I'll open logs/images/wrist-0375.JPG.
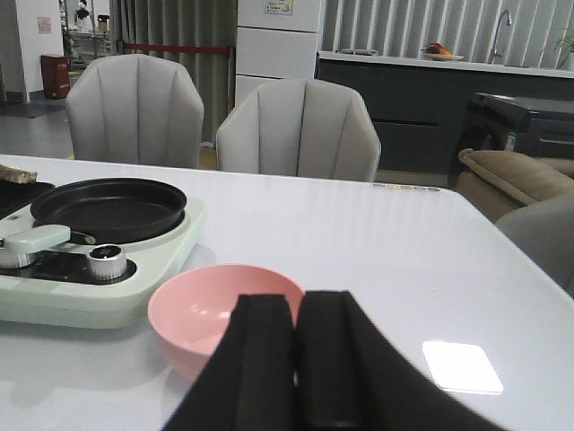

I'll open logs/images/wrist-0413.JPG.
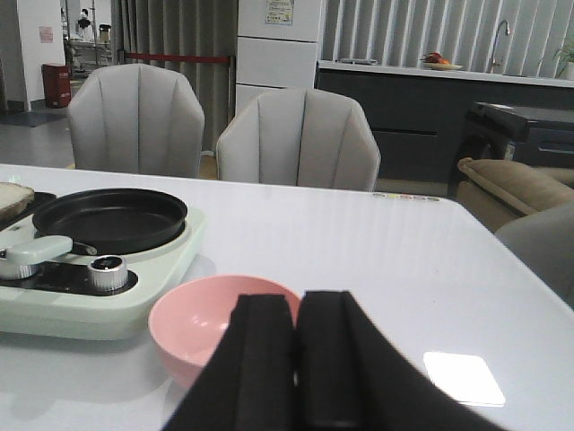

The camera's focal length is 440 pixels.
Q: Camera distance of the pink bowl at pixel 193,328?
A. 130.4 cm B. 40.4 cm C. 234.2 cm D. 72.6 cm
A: B.
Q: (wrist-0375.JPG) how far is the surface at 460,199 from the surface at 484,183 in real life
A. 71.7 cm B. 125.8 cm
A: A.
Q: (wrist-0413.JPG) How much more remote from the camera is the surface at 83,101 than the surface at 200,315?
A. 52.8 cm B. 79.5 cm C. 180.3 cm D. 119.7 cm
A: D.
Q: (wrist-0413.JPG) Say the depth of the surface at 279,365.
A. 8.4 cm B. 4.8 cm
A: A.
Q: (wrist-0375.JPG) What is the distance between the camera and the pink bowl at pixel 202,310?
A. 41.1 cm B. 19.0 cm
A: A.
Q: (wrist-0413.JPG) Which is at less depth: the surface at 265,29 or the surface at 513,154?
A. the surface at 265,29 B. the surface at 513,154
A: B.
